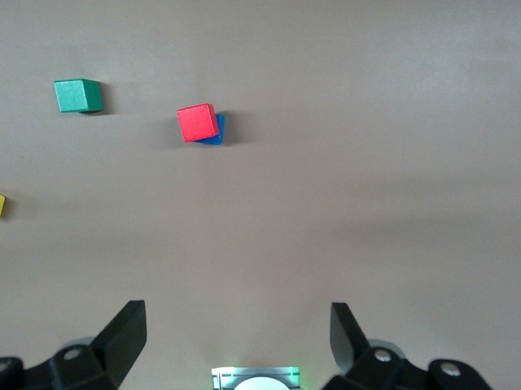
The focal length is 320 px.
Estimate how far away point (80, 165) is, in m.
0.584
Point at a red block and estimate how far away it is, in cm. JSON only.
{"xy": [197, 123], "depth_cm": 47.6}
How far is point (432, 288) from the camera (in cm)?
64.1
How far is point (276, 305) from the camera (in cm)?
65.5
